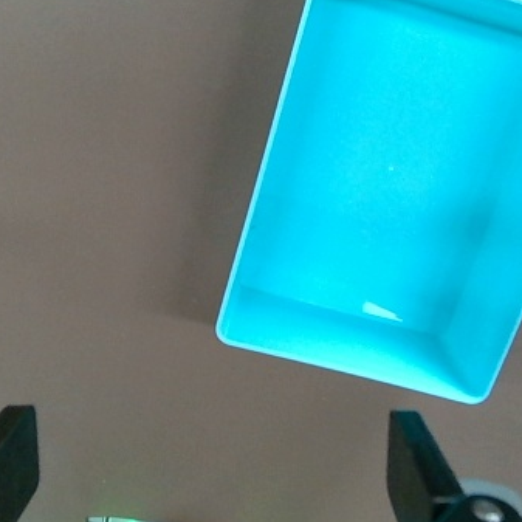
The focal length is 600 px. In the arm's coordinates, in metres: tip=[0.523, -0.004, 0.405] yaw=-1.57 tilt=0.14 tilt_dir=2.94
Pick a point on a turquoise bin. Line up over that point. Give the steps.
Turquoise bin: at (445, 103)
Going straight down, the gripper lands at: (253, 161)
Error right in the image: about 0.173 m
Error up in the image: about 0.053 m
Image right, in the arm's axes = (cos(yaw), sin(yaw)) = (cos(-1.57), sin(-1.57)) = (0.001, -1.000)
Image up, in the arm's axes = (-sin(yaw), cos(yaw)) = (1.000, 0.001)
Move = error right * image right + error up * image up = 0.173 * (0.001, -1.000) + 0.053 * (1.000, 0.001) = (0.053, -0.173) m
Target = tip + move = (0.523, -0.004) + (0.053, -0.173) = (0.576, -0.177) m
Distance to move = sqrt(0.053^2 + (-0.173)^2) = 0.181 m
Lined up before the move (within 0.02 m)? 0.181 >= 0.02, so no
